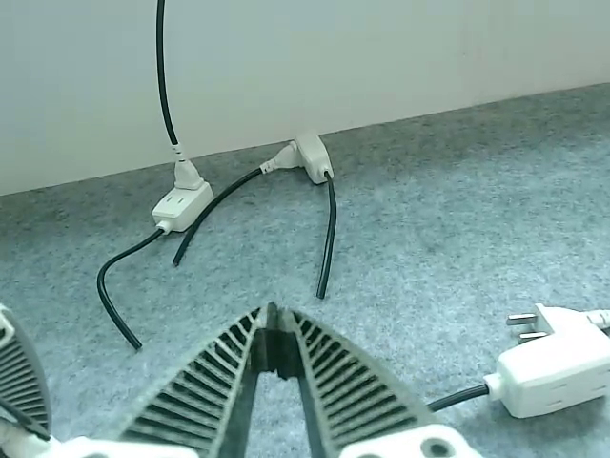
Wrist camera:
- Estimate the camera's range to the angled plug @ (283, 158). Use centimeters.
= 38.6
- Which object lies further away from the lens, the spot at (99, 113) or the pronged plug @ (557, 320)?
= spot at (99, 113)
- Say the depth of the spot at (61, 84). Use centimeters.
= 38.9
